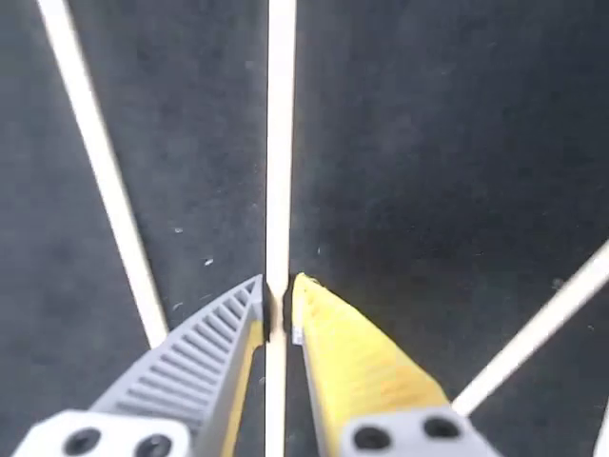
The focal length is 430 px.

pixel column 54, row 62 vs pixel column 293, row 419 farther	pixel column 293, row 419
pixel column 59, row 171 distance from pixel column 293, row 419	12.9 cm
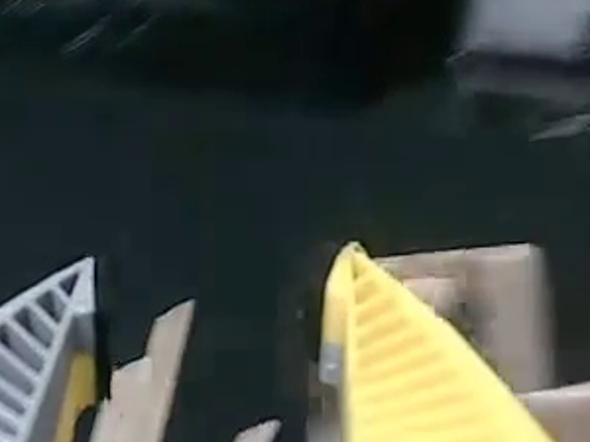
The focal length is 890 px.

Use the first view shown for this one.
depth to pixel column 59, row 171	15.3 cm
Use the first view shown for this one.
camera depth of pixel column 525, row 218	14.7 cm
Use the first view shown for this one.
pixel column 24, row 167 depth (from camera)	15.3 cm
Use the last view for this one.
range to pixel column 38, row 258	39.9 cm
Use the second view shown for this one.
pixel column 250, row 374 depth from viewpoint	37.4 cm
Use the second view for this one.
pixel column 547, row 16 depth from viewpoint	169.8 cm
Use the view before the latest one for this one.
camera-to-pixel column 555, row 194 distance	14.4 cm
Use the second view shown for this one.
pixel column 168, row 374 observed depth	36.6 cm
